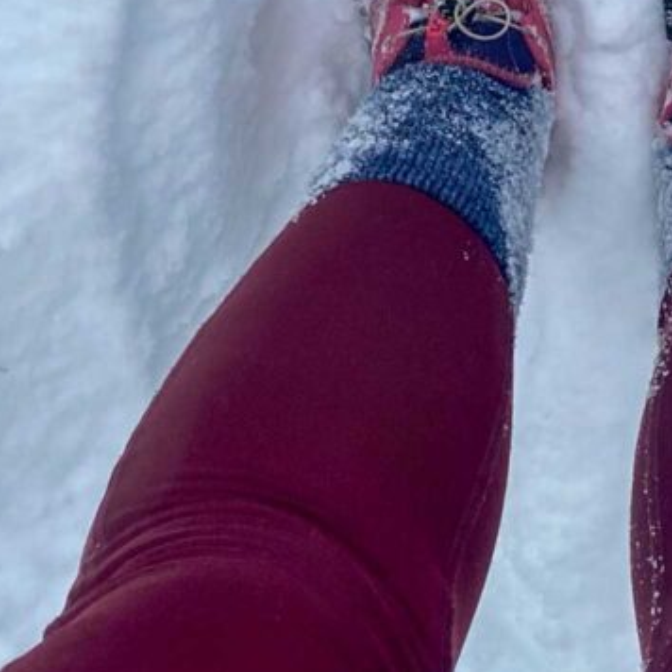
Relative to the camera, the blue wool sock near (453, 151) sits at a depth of 698 mm.
